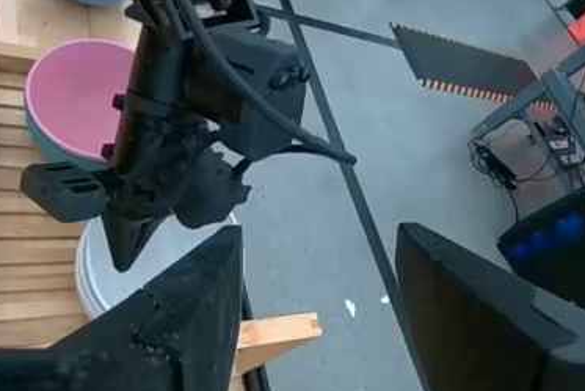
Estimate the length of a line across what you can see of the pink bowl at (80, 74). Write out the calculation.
Physical span ≈ 12.7 cm
Opposite edges: (61, 148), (88, 39)
Apparent span = √((88 − 61)² + (148 − 39)²) = 112 px
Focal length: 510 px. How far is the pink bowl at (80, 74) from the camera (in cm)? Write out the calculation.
Depth = focal length × physical span ÷ apparent span = 510 × 12.7 ÷ 112 = 57.8 cm
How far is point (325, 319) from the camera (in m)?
1.641
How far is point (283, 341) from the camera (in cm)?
39.7
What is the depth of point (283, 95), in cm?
32.5
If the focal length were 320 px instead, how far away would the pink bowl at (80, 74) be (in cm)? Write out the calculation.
Depth = focal length × physical span ÷ apparent span = 320 × 12.7 ÷ 112 = 36.3 cm
